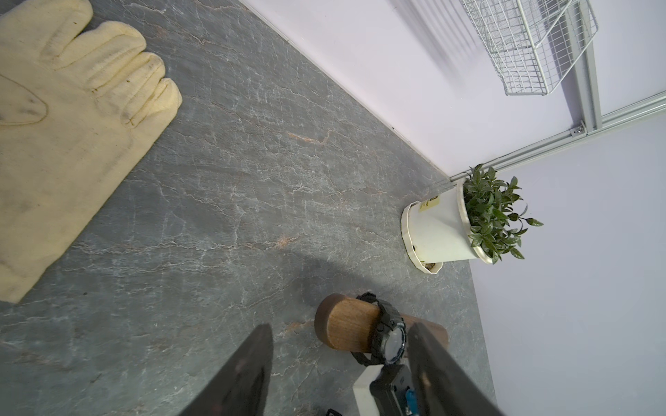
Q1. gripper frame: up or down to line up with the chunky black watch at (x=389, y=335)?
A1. Down.

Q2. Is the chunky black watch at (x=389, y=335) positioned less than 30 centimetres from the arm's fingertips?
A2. Yes.

